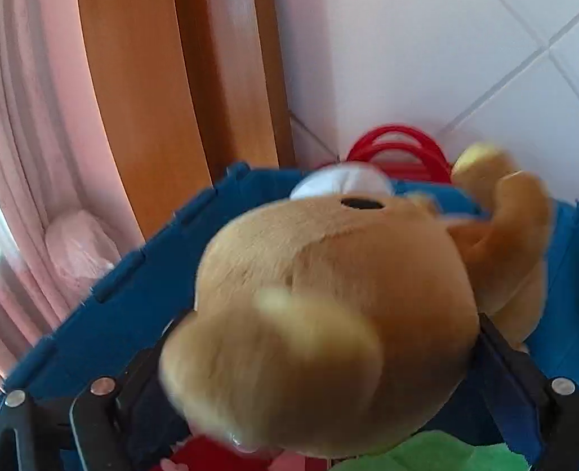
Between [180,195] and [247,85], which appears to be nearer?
[247,85]

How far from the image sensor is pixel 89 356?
229mm

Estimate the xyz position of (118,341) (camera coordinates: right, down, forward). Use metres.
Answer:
(-0.143, 0.088, 0.253)

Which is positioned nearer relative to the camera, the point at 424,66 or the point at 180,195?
the point at 424,66

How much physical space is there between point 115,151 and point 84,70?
438mm

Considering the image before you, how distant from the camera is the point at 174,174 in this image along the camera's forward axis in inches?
24.17

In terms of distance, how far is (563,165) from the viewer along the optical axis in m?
0.402

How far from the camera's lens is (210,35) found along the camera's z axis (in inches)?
18.11

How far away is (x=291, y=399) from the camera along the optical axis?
0.073 metres

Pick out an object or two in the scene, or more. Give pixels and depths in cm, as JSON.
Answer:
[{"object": "open blue plastic crate", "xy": [107, 322], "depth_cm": 24.5}]

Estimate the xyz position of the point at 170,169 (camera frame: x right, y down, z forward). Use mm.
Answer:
(-224, -120, 612)

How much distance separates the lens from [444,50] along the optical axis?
411 mm

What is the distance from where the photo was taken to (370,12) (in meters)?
0.428

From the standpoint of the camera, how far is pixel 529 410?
0.195 feet

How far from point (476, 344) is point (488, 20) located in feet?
1.547

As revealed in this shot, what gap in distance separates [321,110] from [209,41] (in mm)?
223

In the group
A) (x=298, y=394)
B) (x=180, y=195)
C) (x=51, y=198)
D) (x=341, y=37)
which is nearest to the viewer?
(x=298, y=394)

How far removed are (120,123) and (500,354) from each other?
0.718 metres
